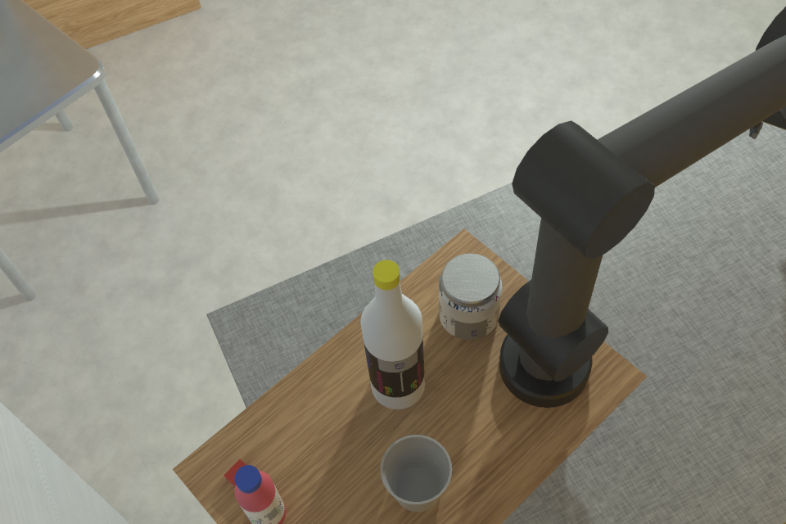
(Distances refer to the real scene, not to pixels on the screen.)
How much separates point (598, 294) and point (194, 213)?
1.224 m

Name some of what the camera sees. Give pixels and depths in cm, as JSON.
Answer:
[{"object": "bottle", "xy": [393, 341], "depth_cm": 103.6}]

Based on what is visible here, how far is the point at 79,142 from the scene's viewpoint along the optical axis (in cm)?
233.5

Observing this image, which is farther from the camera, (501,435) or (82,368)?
(82,368)

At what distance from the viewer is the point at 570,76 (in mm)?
2377

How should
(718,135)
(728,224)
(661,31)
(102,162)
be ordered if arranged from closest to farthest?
(718,135), (728,224), (102,162), (661,31)

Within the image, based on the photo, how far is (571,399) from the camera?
1.182 meters

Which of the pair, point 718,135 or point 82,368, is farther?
point 82,368

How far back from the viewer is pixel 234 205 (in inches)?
86.27

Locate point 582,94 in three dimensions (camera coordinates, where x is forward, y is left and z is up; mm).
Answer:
(2338, -514, 454)

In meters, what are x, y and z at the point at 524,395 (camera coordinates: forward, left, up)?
(1.175, -0.179, -0.183)

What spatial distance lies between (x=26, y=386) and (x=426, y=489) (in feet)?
3.908

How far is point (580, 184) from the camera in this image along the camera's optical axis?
2.715ft

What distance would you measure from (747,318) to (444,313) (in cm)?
44.2

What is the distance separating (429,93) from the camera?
2368 mm

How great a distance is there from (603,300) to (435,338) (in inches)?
10.06

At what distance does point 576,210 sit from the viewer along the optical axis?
0.829m

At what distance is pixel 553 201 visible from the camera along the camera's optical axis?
2.772 feet
